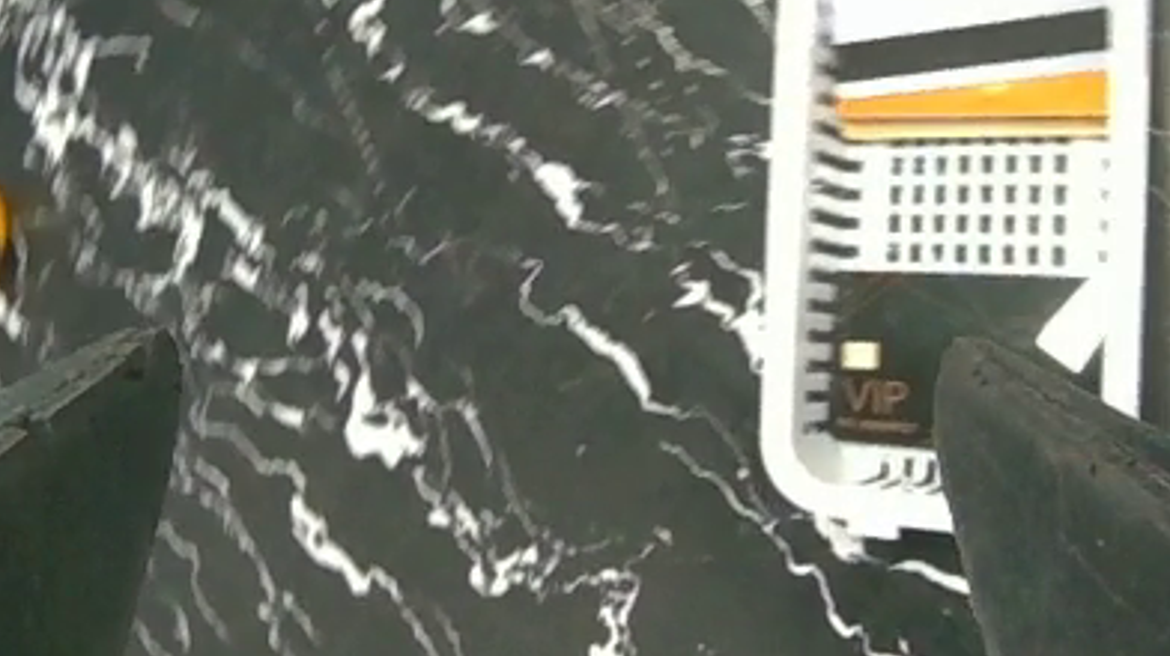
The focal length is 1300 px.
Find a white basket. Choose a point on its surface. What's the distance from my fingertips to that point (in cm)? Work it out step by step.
Where the fingertips would meet: at (546, 356), depth ~ 14.9 cm
White basket: at (974, 207), depth ~ 41.2 cm
Forward = object depth - fingertip depth = 41.2 - 14.9 = 26.3 cm
Right of the fingertips ~ 13.2 cm
Down from the fingertips ~ -1.6 cm
Straight-line distance = sqrt(forward**2 + right**2 + down**2) = sqrt(26.3**2 + 13.2**2 + (-1.6)**2) = 29.5 cm
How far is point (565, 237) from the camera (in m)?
0.492
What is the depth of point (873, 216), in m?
0.427
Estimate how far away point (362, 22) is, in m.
0.556
